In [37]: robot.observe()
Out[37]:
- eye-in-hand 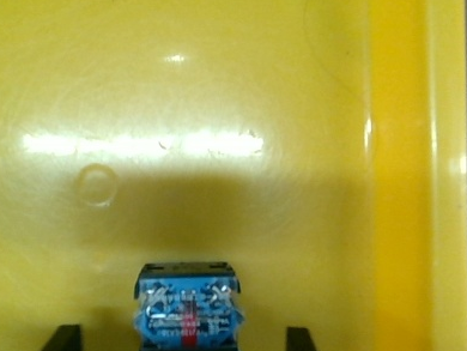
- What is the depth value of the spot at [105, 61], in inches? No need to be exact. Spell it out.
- seven inches
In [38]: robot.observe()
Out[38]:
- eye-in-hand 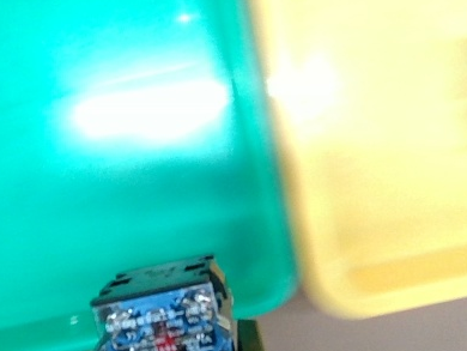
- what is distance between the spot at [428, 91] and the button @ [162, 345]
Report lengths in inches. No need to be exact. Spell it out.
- eleven inches
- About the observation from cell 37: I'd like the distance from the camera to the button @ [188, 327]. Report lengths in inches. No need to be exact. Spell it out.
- six inches
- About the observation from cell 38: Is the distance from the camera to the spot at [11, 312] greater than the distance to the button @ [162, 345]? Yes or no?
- yes
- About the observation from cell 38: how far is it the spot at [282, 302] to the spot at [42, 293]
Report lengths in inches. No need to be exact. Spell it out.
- six inches
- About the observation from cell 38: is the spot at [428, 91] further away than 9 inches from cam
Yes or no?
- yes
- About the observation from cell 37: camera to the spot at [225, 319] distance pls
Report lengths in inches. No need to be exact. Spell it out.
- six inches
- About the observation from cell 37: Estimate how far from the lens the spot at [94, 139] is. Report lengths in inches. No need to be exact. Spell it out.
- seven inches
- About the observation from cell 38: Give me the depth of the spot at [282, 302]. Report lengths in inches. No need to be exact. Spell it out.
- twelve inches
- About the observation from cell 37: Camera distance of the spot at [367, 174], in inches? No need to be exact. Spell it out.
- seven inches
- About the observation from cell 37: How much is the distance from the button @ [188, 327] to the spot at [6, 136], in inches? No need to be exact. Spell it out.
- four inches
